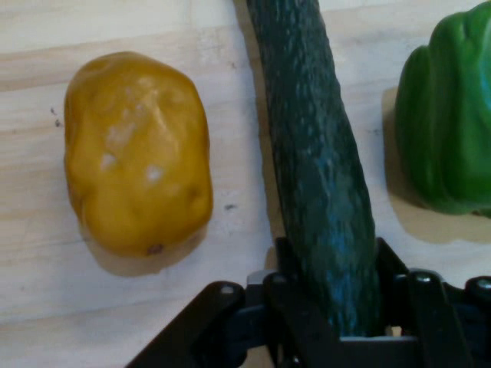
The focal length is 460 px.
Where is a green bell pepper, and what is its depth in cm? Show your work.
Pixel: (449, 115)
Opposite edges: (443, 19), (443, 211)
Size in the image = 211 − 19 = 192 px
Actual size ≈ 7.9 cm
Depth = focal length × actual size ÷ size in the image = 460 × 7.9 ÷ 192 = 18.9 cm
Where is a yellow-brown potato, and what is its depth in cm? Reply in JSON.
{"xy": [139, 153], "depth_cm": 17.3}
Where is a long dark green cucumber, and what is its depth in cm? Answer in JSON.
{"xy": [314, 153], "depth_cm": 17.7}
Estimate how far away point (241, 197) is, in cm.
22.2
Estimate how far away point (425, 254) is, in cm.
21.0
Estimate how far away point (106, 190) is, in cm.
16.9
